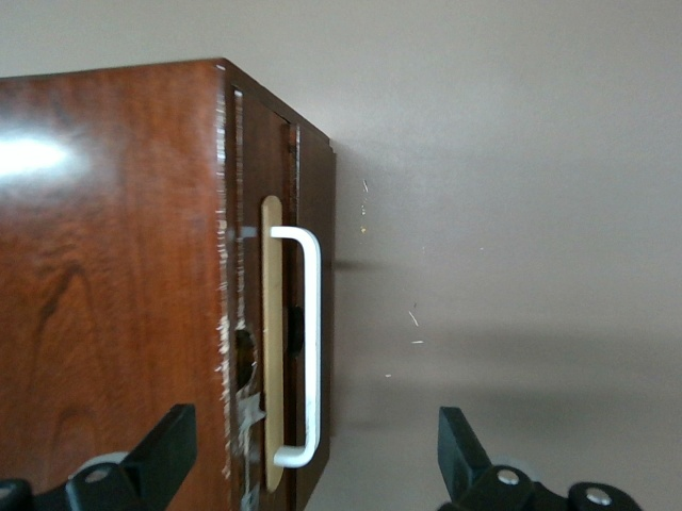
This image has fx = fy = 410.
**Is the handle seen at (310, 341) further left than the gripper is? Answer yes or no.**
Yes

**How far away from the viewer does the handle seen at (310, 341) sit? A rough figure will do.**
About 11 in

